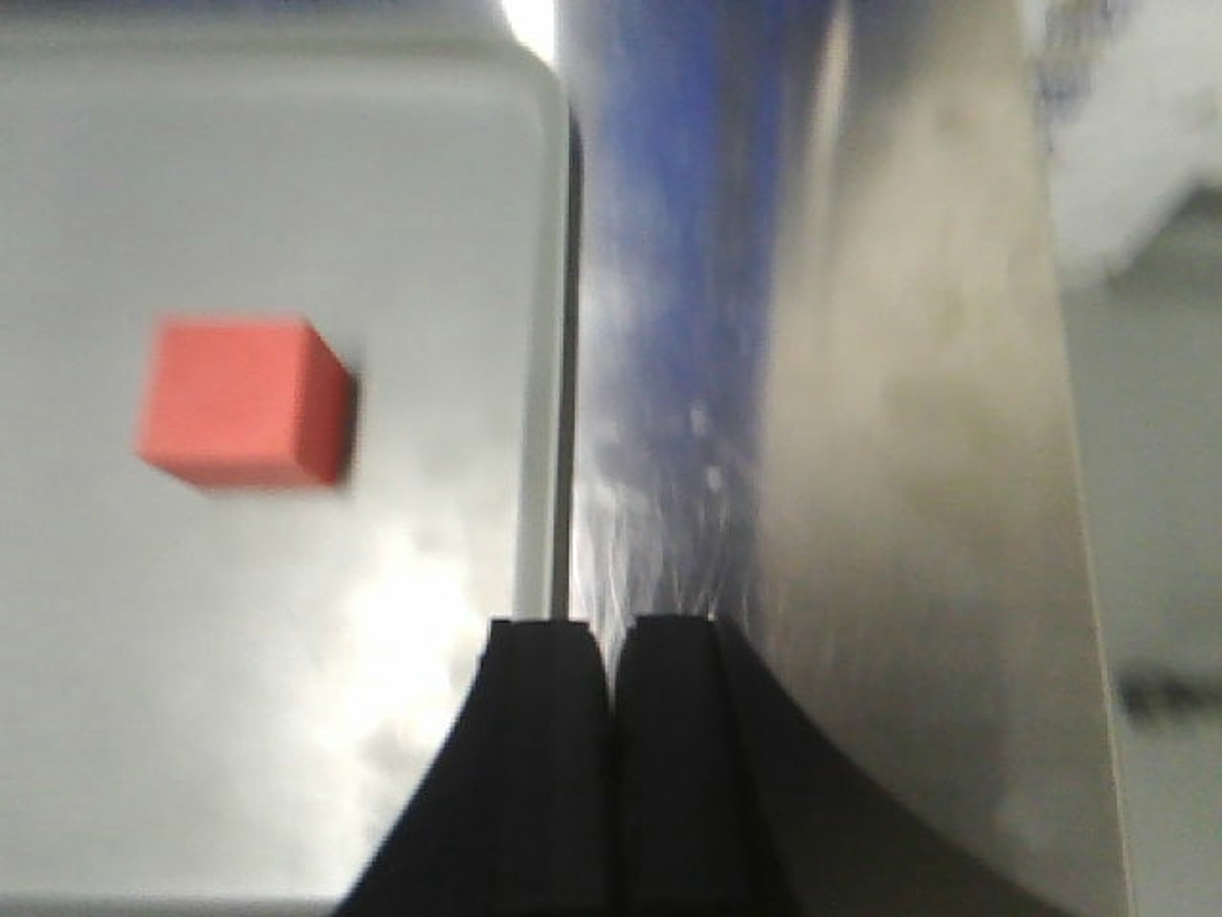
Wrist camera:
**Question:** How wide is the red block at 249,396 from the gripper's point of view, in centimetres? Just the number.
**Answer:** 4.7

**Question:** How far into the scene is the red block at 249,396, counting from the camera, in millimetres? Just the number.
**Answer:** 220

